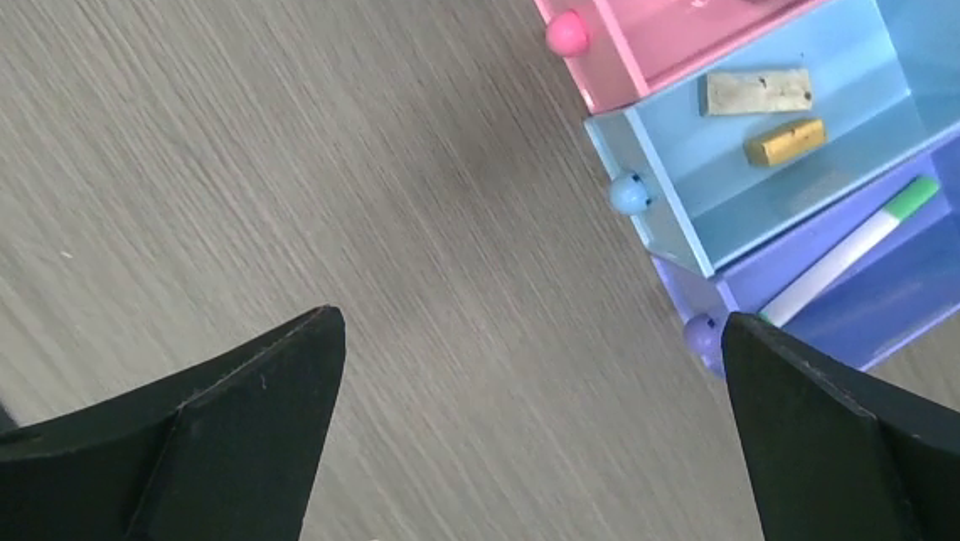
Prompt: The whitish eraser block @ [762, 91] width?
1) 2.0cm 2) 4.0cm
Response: 1) 2.0cm

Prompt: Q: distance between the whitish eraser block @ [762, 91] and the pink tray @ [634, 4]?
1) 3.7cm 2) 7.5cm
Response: 2) 7.5cm

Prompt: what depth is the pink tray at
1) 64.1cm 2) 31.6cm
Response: 2) 31.6cm

